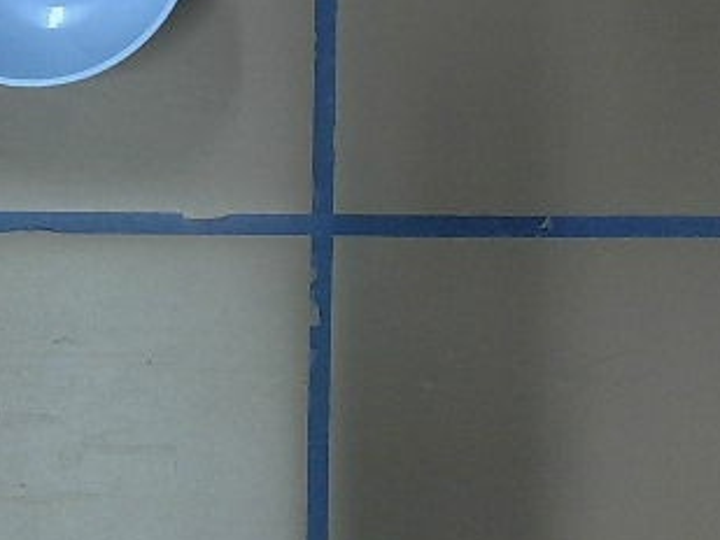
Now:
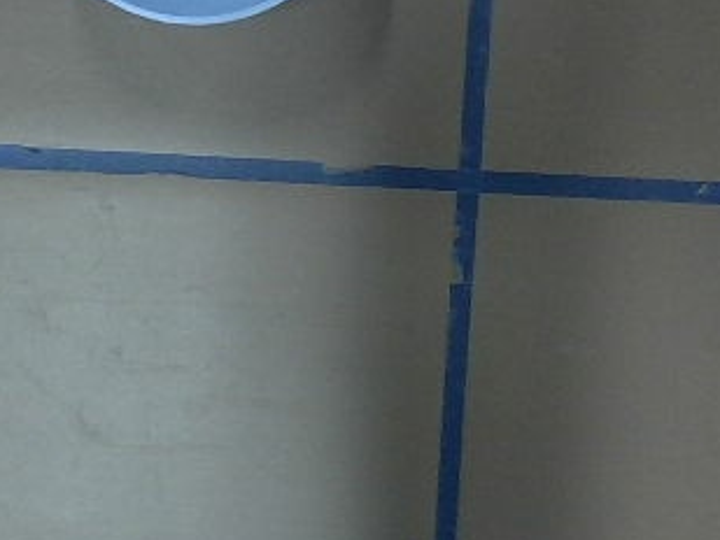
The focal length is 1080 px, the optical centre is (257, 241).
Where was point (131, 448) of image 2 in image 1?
[10, 498]
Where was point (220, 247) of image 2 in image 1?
[87, 299]
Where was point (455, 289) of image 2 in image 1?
[315, 331]
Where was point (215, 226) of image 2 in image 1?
[82, 279]
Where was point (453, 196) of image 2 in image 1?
[308, 240]
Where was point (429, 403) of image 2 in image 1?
[297, 443]
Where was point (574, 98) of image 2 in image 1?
[417, 144]
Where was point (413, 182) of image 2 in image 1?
[269, 229]
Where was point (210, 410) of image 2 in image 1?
[85, 458]
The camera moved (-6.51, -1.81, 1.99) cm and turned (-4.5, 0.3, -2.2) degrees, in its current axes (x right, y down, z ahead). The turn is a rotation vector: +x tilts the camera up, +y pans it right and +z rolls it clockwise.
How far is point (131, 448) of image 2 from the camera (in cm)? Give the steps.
Same point in image 1: (10, 498)
Lens distortion: small
Without the rotation = (10, 498) rotated by (4.5, -0.3, 2.2) degrees = (0, 401)
Disparity in x = 0 - 131 = -131 px
Pixels from centre = 0 - 257 = -257 px
Depth = (focal length · move right - pixels from centre · move ahead) / disparity = (1080 · (-6.51) - (-257) · 1.99) / (-131) = (-7030.8 - (-511.43)) / (-131) = -6519.37 / (-131) = 49.8 cm
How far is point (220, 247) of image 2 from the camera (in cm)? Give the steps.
Same point in image 1: (87, 299)
Lens distortion: small
Without the rotation = (87, 299) rotated by (4.5, -0.3, 2.2) degrees = (81, 207)
Disparity in x = 81 - 220 = -139 px
Pixels from centre = 81 - 257 = -176 px
Depth = (focal length · move right - pixels from centre · move ahead) / disparity = (1080 · (-6.51) - (-176) · 1.99) / (-139) = (-7030.8 - (-350.24)) / (-139) = -6680.56 / (-139) = 48.1 cm
